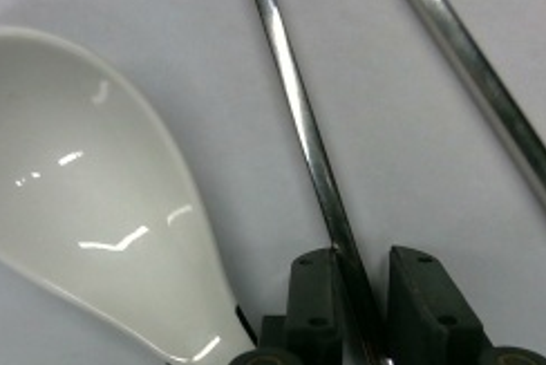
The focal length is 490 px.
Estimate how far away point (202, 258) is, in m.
0.091
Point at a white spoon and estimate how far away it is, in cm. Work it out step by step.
Position in the image: (70, 209)
Opposite edges: (31, 279), (154, 112)
Apparent size = sqrt((154 - 31)**2 + (279 - 112)**2) = 207 px
Physical size ~ 3.8 cm
Distance from the camera = focal length * physical size / apparent size = 490 * 3.8 / 207 = 9.0 cm
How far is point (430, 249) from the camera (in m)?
0.109
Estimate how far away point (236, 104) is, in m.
0.105
